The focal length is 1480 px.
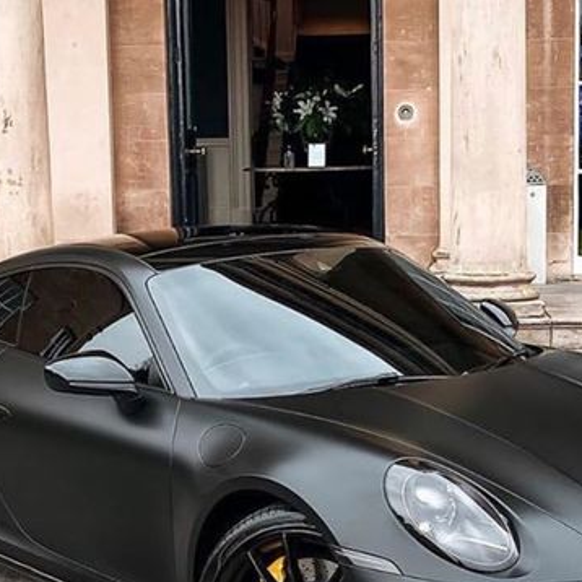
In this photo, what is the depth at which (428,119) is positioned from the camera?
10973 millimetres

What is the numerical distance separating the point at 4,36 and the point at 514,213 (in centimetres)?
319

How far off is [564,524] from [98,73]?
7.96m

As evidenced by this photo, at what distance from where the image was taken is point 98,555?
4620mm

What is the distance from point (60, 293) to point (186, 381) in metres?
0.93

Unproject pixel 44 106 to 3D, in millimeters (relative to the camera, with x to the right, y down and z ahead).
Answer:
(-1497, -1120, 9100)

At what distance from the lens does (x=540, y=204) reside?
1068 cm

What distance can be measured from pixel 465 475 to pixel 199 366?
1.04 meters

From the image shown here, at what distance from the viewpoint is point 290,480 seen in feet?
12.8

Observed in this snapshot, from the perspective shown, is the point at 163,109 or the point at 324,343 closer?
the point at 324,343

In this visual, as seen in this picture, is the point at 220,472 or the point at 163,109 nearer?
the point at 220,472

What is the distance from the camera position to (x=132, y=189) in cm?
1118

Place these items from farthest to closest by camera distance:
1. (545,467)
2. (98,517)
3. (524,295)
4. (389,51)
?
(389,51), (524,295), (98,517), (545,467)

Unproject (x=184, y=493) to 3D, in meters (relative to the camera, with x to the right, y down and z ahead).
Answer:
(-0.30, 0.58, 4.21)

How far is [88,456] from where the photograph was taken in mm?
4624

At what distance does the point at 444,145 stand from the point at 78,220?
9.06ft

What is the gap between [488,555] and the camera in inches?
141

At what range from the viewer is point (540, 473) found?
3821 millimetres

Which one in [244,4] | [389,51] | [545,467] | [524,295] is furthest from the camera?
[244,4]

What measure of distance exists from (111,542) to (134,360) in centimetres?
57

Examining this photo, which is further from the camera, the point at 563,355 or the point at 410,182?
the point at 410,182

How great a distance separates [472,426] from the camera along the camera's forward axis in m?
4.07

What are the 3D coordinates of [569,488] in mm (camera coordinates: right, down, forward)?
(718, 508, 3767)
